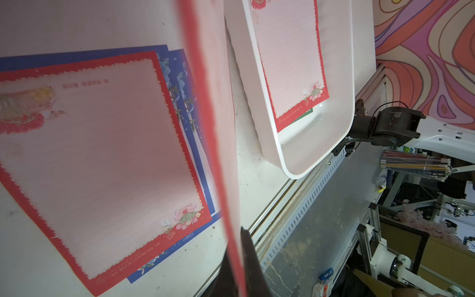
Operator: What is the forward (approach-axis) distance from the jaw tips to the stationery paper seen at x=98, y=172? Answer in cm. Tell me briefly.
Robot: Estimated 9.5 cm.
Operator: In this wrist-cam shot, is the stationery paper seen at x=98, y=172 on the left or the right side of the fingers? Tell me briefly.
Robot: Hmm, left.
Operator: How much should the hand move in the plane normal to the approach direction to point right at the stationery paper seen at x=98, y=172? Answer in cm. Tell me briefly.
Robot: You'd move 16.2 cm left and 2.4 cm down.
